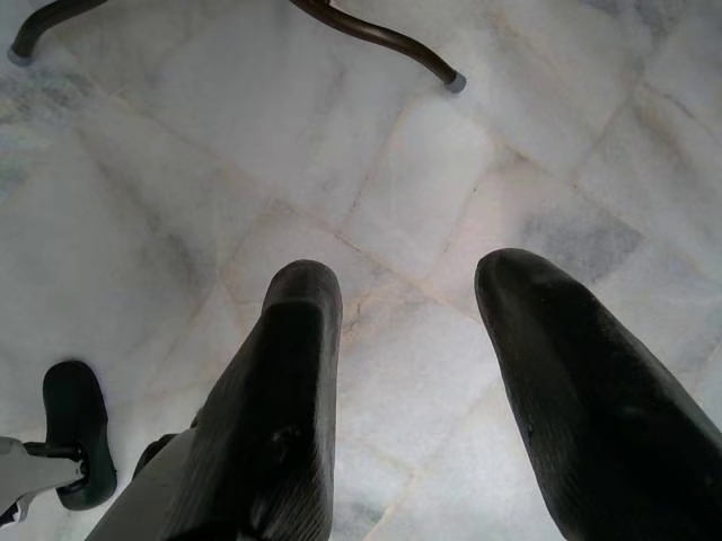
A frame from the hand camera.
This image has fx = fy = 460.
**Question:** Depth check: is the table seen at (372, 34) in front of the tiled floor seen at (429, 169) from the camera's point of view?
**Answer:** Yes

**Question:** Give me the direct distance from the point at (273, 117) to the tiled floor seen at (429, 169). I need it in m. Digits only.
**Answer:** 0.244

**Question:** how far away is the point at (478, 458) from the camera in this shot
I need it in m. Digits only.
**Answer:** 0.665

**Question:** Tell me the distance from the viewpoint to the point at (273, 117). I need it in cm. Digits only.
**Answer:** 67.2

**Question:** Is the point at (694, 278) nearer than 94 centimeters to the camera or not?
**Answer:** Yes

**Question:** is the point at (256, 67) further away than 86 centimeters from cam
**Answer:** No

